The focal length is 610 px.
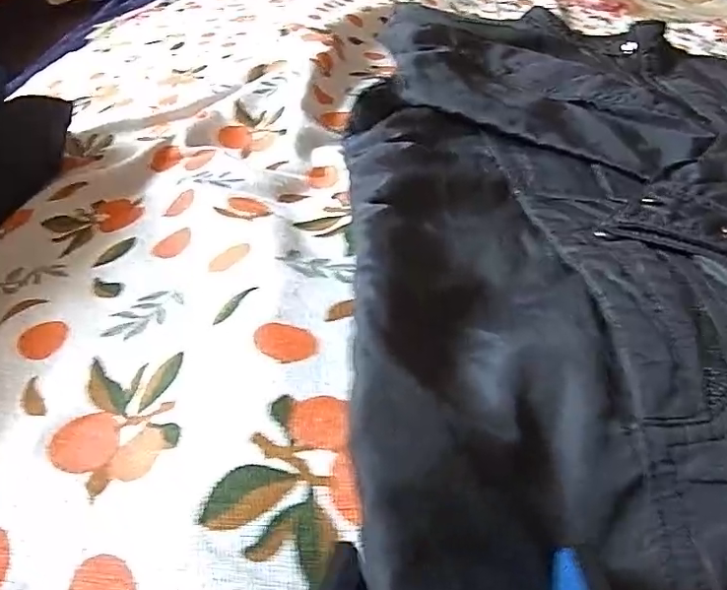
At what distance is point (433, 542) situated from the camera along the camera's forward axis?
0.361 ft

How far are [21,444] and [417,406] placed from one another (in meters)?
0.117

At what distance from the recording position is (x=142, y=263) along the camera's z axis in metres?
0.236

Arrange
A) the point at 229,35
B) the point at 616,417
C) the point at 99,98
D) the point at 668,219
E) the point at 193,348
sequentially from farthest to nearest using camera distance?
the point at 229,35
the point at 99,98
the point at 668,219
the point at 193,348
the point at 616,417

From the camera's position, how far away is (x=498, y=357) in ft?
0.503

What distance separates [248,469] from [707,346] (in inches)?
4.98

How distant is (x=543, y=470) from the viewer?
4.98 inches

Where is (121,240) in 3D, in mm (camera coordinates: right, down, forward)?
(-107, -27, 255)

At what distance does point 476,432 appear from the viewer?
131 millimetres

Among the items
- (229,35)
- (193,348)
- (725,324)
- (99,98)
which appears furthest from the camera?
(229,35)

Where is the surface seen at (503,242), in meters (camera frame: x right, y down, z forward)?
(0.050, -0.020, 0.218)

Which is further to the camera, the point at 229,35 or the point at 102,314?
the point at 229,35

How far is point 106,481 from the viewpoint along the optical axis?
0.143 m

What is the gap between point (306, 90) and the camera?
14.80 inches

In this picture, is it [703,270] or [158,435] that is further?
[703,270]

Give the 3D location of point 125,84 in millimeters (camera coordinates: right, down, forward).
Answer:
(-208, -188, 478)

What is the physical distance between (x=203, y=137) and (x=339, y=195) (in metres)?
0.105

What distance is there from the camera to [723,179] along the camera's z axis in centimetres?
25.4

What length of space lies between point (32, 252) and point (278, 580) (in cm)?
20.4

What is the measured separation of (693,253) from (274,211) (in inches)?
6.97

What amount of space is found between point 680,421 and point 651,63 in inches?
19.59

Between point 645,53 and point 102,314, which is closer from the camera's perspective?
point 102,314

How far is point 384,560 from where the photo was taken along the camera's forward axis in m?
0.107
